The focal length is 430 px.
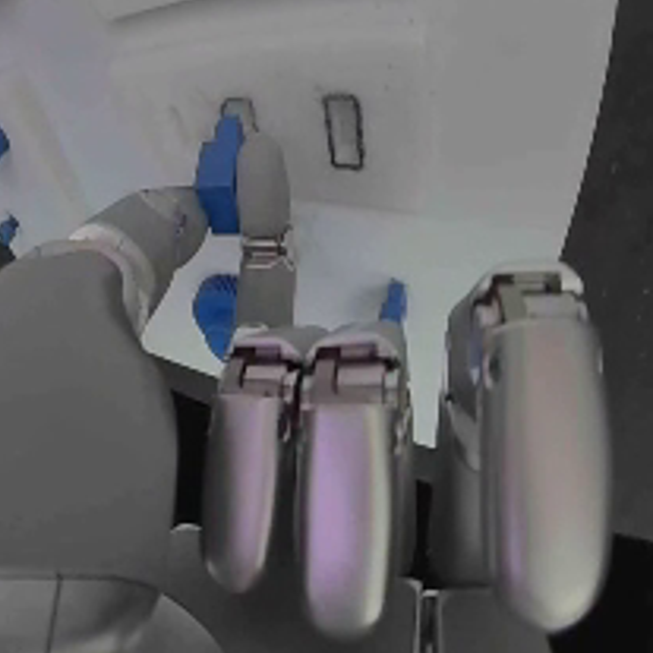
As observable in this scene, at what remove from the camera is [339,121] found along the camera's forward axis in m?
0.131

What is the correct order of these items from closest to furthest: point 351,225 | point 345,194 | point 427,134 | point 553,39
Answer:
point 553,39
point 427,134
point 345,194
point 351,225

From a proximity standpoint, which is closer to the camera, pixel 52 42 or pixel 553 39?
pixel 553 39

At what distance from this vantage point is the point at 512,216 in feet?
0.480

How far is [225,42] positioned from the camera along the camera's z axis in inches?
4.88

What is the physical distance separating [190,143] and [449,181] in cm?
9.5

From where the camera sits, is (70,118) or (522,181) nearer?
(522,181)

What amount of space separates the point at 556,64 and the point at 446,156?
1.69 inches

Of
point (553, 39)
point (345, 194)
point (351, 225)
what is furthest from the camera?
point (351, 225)

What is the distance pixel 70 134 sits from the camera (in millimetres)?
176

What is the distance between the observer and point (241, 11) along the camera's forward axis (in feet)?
0.391

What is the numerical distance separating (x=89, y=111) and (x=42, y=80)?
29mm

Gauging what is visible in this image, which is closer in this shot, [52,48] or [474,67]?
[474,67]

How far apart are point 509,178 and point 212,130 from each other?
0.103 meters

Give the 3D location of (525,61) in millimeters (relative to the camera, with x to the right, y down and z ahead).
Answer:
(59, -56, 109)

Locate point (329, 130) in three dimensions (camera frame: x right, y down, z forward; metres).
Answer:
(0.003, -0.050, 0.135)

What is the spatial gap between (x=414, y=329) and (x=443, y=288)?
2.8 centimetres

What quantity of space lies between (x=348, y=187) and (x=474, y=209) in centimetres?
4.5

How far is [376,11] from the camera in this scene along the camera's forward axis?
0.111m

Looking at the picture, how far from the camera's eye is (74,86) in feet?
0.508

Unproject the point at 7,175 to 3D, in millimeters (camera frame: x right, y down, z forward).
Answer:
(-179, -70, 195)

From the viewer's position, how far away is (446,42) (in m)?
0.112

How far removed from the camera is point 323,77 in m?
0.122
